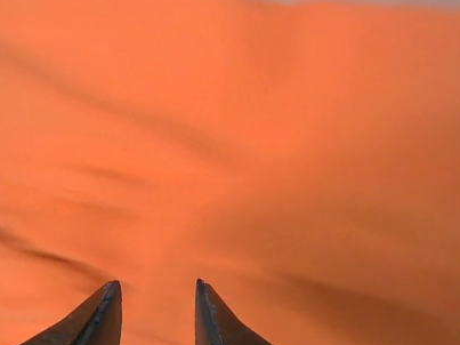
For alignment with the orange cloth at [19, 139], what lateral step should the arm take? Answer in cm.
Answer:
Left 7.3cm
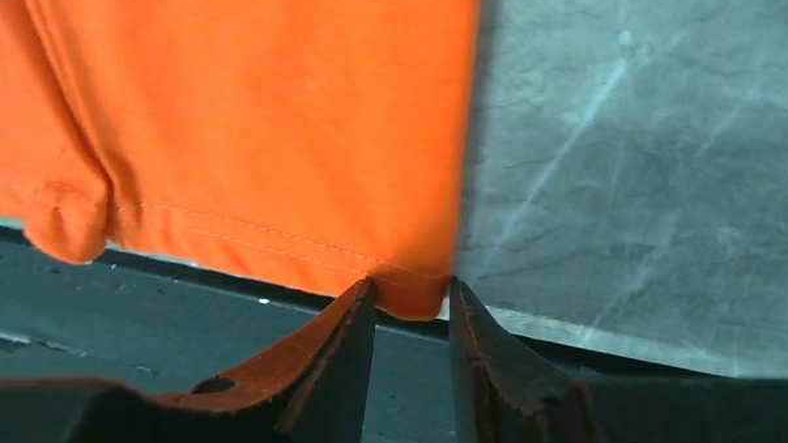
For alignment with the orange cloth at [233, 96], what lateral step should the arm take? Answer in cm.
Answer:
Left 4.4cm
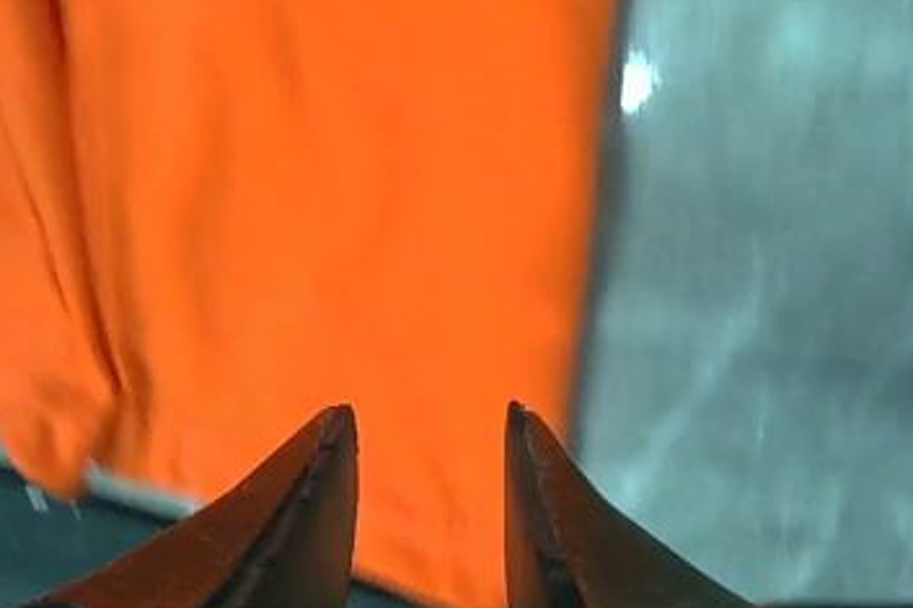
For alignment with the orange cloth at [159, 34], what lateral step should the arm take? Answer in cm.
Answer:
Left 5.4cm
